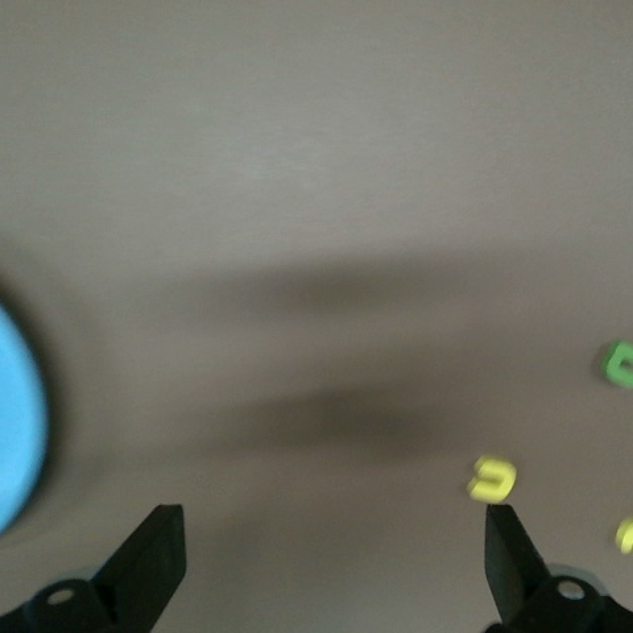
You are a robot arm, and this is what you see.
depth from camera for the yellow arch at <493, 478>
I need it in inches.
12.6
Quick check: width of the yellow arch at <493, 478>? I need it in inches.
1.1
